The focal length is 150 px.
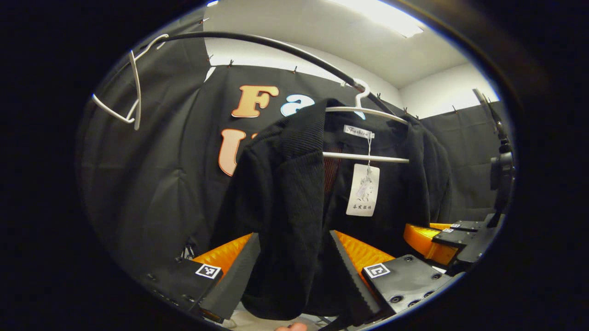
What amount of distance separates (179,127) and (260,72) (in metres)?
0.73

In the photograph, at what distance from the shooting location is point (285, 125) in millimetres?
225

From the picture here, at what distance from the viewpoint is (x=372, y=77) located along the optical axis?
59.01 inches

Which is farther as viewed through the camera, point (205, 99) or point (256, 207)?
point (205, 99)

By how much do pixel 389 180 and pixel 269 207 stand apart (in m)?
0.19

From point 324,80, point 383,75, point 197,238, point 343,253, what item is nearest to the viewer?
point 343,253

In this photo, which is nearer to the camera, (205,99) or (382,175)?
(382,175)

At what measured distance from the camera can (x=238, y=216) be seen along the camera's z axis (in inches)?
8.06

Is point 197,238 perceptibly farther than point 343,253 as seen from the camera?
Yes

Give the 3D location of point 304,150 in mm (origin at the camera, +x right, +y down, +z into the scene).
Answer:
(13, -24, 184)

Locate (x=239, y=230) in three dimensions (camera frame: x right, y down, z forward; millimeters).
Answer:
(-85, 112, 200)

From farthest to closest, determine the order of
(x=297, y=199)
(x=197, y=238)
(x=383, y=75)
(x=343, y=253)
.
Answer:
(x=383, y=75) → (x=197, y=238) → (x=297, y=199) → (x=343, y=253)

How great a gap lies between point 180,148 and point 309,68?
1279 millimetres

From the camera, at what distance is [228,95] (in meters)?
0.78

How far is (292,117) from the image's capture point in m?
0.23

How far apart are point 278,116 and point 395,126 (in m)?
0.71

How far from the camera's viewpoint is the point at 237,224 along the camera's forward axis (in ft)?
0.67

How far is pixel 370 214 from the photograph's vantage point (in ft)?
0.65

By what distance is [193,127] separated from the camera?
28.81 inches

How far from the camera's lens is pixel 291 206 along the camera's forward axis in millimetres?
179

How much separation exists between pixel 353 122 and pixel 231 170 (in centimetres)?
71.4

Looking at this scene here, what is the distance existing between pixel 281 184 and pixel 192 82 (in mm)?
1058

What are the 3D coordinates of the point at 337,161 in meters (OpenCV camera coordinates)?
(0.068, -0.011, 0.220)
